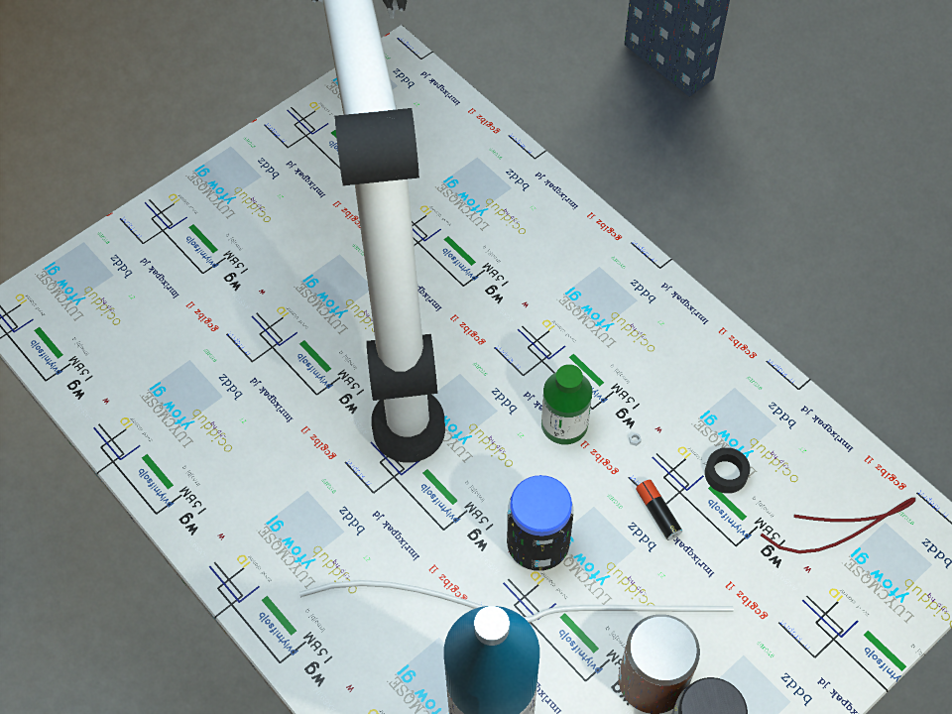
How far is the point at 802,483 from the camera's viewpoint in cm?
159.9

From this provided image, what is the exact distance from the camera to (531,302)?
67.93 inches

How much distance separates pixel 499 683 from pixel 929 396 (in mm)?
1609

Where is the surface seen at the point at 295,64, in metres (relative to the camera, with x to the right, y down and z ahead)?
(-0.394, -0.636, 3.018)

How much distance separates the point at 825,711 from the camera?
146.6 cm

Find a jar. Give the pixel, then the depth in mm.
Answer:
(539, 523), 1456 mm

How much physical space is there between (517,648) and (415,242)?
689 mm

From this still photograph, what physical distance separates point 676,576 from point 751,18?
1866mm

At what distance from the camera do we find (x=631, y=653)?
4.552 feet

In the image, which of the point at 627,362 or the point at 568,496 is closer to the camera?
the point at 568,496

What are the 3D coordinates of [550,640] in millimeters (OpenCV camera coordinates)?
(81, 308, 1508)

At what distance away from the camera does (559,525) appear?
1456mm

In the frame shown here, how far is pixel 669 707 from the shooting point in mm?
1451

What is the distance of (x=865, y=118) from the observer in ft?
9.607

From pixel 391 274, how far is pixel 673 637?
1.514 ft

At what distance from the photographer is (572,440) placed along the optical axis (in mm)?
1620

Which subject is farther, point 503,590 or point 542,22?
point 542,22

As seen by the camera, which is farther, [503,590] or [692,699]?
[503,590]
